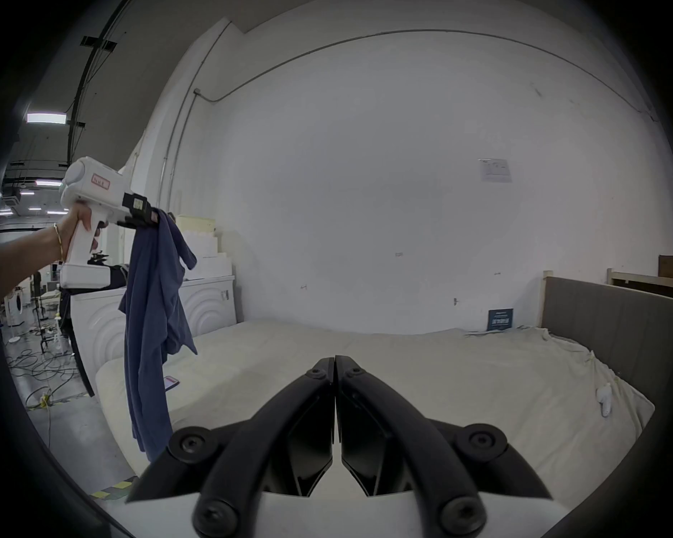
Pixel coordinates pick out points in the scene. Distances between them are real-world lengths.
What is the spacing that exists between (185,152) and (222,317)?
6.368ft

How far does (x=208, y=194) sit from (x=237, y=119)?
876 mm

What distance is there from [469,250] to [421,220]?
0.333 m

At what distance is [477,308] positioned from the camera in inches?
39.31

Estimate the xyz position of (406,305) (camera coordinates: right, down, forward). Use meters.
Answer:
(0.411, 0.218, 1.152)

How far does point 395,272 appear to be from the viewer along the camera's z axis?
1.171 metres

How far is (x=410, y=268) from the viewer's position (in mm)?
1139

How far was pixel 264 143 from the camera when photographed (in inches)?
58.71

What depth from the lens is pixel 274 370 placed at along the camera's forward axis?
28.14 inches

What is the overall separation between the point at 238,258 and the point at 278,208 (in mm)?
563

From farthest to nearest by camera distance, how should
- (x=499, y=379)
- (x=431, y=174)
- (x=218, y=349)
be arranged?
(x=431, y=174)
(x=218, y=349)
(x=499, y=379)

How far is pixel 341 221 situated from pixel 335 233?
92 mm

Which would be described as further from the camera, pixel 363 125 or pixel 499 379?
pixel 363 125

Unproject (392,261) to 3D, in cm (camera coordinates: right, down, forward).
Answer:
(33.1, -4.2, 117.5)

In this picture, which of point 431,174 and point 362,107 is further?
point 362,107

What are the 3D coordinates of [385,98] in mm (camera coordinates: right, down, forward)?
(350, -1225, 1106)

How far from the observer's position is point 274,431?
0.158 ft

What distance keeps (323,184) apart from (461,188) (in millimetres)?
893

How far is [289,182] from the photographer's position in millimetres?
1407

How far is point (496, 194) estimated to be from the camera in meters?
0.922

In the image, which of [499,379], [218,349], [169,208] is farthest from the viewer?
[169,208]

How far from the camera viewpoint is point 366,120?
117.3 centimetres

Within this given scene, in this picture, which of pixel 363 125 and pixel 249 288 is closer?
pixel 363 125
